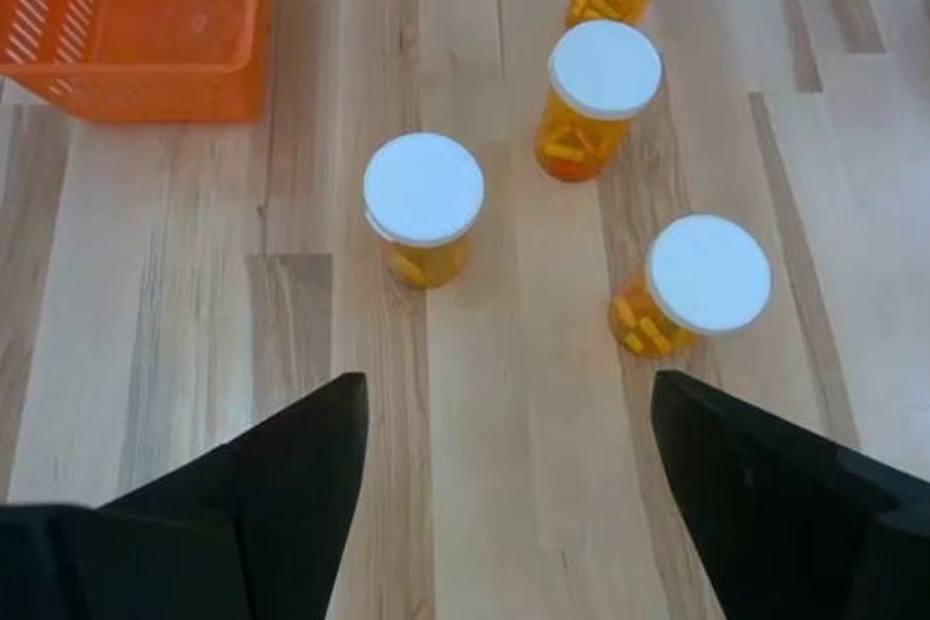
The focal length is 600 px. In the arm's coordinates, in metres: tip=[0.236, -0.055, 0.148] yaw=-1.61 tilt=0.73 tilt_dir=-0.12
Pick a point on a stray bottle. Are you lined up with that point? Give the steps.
Stray bottle: pixel (602, 61)
Going straight down, the gripper lands at: (462, 474)
Gap right in the picture ≈ 0.053 m
Gap up in the picture ≈ 0.156 m
Picture right, in the arm's axes = (cos(yaw), sin(yaw)) = (cos(-1.61), sin(-1.61)) = (-0.039, -0.999)
Picture up, in the arm's axes = (-sin(yaw), cos(yaw)) = (0.999, -0.039)
Move = gap right * picture right + gap up * picture up = 0.053 * (-0.039, -0.999) + 0.156 * (0.999, -0.039) = (0.154, -0.059) m
New position = tip + move = (0.236, -0.055) + (0.154, -0.059) = (0.390, -0.114) m
Length of the move = sqrt(0.154^2 + (-0.059)^2) = 0.165 m
Lined up (within 0.02 m)? 0.165 >= 0.02, so no
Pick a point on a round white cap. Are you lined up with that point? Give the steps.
Round white cap: pixel (708, 274)
Going straight down, the gripper lands at: (462, 474)
Gap right in the picture ≈ 0.086 m
Gap up in the picture ≈ 0.064 m
Picture right, in the arm's axes = (cos(yaw), sin(yaw)) = (cos(-1.61), sin(-1.61)) = (-0.039, -0.999)
Picture up, in the arm's axes = (-sin(yaw), cos(yaw)) = (0.999, -0.039)
Move = gap right * picture right + gap up * picture up = 0.086 * (-0.039, -0.999) + 0.064 * (0.999, -0.039) = (0.061, -0.088) m
New position = tip + move = (0.236, -0.055) + (0.061, -0.088) = (0.297, -0.143) m
Length of the move = sqrt(0.061^2 + (-0.088)^2) = 0.107 m
Lined up (within 0.02 m)? 0.107 >= 0.02, so no
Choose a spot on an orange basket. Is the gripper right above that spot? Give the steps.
Orange basket: pixel (125, 35)
Going straight down, the gripper lands at: (462, 474)
Gap right in the picture ≈ -0.179 m
Gap up in the picture ≈ 0.218 m
Picture right, in the arm's axes = (cos(yaw), sin(yaw)) = (cos(-1.61), sin(-1.61)) = (-0.039, -0.999)
Picture up, in the arm's axes = (-sin(yaw), cos(yaw)) = (0.999, -0.039)
Move = gap right * picture right + gap up * picture up = -0.179 * (-0.039, -0.999) + 0.218 * (0.999, -0.039) = (0.225, 0.170) m
New position = tip + move = (0.236, -0.055) + (0.225, 0.170) = (0.461, 0.115) m
Length of the move = sqrt(0.225^2 + 0.170^2) = 0.282 m
Lined up (within 0.02 m)? 0.282 >= 0.02, so no
